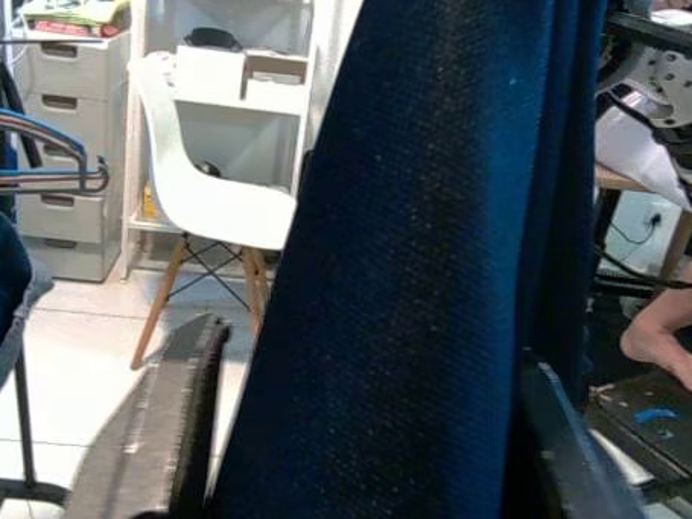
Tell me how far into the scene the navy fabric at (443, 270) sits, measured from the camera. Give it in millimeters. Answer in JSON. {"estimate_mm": 67}
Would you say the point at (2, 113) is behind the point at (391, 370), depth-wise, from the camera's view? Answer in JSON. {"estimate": true}
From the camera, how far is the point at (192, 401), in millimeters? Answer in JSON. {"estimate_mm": 75}
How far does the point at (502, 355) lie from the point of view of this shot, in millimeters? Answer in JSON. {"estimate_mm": 69}
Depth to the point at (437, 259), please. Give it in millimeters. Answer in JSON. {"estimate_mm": 68}
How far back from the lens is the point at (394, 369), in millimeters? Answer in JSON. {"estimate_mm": 66}
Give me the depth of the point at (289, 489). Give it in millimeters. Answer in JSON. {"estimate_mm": 68}
